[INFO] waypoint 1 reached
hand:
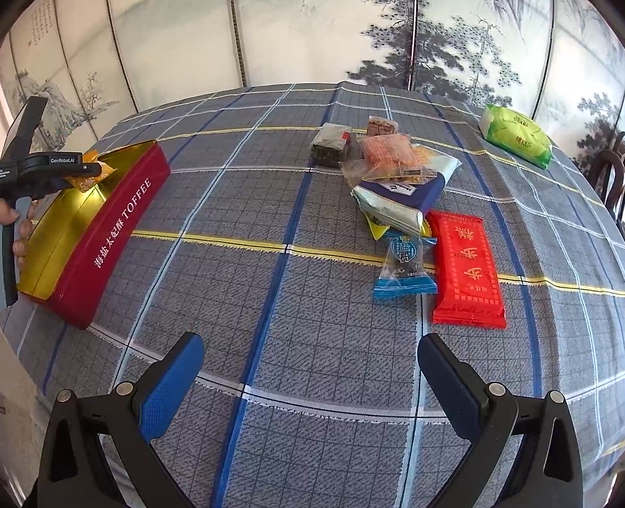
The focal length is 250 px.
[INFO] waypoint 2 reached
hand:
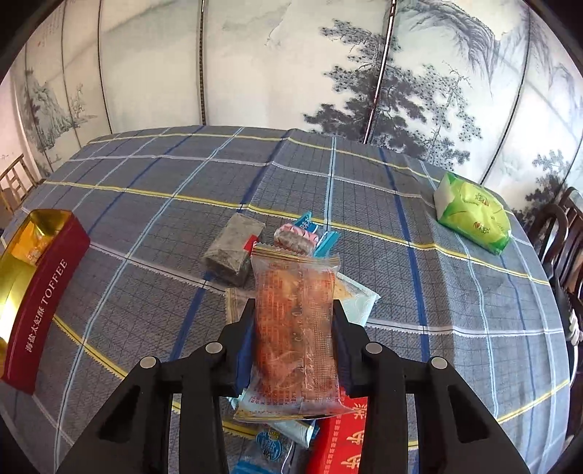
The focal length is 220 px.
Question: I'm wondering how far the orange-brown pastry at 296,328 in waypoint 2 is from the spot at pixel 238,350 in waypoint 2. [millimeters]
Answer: 37 mm

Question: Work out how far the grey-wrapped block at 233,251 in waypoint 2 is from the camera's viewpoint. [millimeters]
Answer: 190 mm

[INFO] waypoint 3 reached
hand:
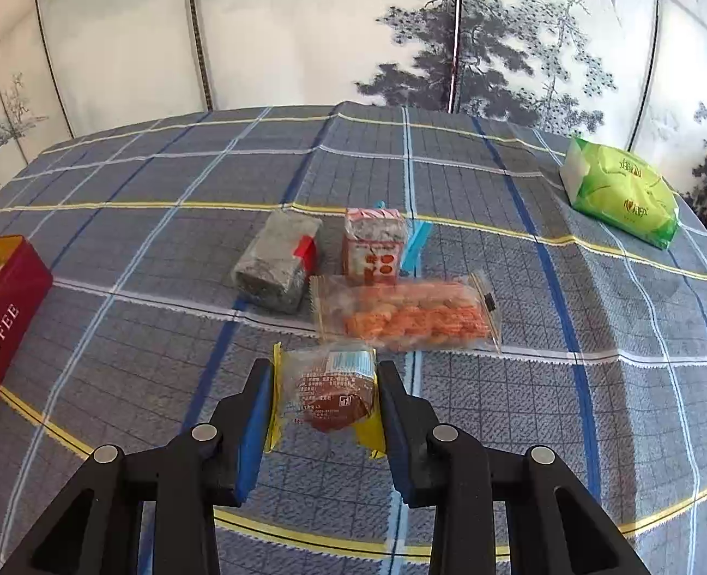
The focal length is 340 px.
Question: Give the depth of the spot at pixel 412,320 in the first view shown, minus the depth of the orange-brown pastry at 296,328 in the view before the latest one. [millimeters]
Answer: 53 mm

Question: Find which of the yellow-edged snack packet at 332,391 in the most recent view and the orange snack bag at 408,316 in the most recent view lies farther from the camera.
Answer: the orange snack bag

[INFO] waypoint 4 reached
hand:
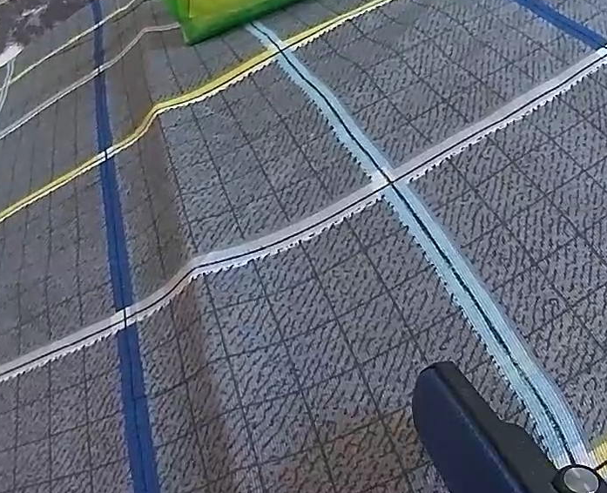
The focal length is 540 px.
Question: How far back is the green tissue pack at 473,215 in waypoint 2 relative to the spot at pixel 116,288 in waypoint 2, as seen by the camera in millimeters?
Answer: 69 mm

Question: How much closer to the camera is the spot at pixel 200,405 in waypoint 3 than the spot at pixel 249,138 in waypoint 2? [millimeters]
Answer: 264 mm

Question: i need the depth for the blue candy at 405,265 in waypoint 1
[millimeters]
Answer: 164 mm

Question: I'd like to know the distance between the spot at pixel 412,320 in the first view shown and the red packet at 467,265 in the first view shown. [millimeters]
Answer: 63 mm

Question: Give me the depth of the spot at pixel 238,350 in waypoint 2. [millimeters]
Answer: 76 mm

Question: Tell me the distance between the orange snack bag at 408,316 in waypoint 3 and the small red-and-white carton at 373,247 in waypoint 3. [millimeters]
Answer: 40 mm

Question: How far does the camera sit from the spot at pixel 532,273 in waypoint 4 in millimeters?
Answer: 138 mm

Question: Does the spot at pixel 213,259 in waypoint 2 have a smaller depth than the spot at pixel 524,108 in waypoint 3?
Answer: yes

